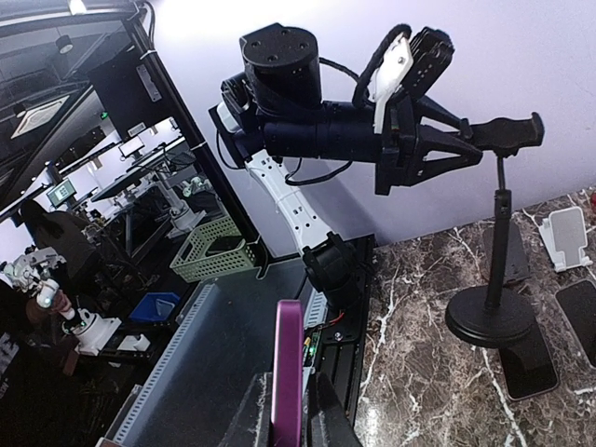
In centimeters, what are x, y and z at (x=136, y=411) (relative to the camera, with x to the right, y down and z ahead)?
(-32.9, 40.2, 55.4)

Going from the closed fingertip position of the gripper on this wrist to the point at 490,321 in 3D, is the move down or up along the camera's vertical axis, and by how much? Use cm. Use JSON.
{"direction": "down", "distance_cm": 5.2}

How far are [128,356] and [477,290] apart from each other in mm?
807

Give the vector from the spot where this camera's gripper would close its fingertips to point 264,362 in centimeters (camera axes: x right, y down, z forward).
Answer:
(-4.7, 20.2, 45.5)

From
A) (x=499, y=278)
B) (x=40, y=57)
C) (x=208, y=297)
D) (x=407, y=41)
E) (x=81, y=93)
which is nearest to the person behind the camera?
(x=407, y=41)

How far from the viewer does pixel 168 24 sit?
0.576m

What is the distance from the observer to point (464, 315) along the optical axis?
1.019 ft

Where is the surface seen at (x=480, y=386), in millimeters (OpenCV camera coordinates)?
(249, 211, 329)

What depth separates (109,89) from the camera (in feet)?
2.320

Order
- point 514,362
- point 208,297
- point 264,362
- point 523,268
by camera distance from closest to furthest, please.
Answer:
point 514,362 < point 523,268 < point 264,362 < point 208,297

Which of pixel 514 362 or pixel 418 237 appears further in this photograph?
pixel 418 237

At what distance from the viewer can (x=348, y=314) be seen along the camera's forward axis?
1.814ft

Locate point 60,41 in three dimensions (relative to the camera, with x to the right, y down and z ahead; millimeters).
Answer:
(-2447, -1961, 2424)

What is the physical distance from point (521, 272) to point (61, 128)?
6.400 meters

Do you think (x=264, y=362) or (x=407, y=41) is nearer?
(x=407, y=41)

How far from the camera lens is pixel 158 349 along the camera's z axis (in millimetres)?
730

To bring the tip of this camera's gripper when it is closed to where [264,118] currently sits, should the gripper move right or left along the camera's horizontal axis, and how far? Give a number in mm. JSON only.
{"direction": "left", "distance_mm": 23}

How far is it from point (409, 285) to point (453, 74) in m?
0.411

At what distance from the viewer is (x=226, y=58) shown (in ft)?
1.958

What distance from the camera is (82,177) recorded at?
3180 mm

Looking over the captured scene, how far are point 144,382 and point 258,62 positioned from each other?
2.389ft

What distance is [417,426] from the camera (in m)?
0.327

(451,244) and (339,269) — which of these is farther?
(451,244)

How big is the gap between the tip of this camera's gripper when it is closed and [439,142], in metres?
0.236

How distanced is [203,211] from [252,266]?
55.8cm

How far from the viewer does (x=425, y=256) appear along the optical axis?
597 mm

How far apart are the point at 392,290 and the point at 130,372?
0.671 meters
